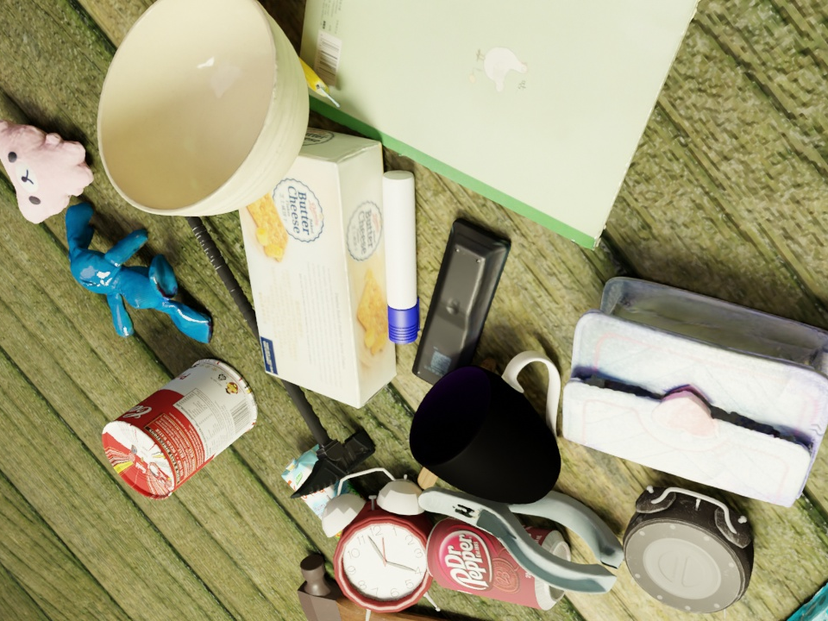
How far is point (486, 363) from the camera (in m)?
0.654
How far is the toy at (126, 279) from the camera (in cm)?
73.7
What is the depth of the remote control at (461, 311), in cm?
60.1
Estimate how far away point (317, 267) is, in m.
0.589
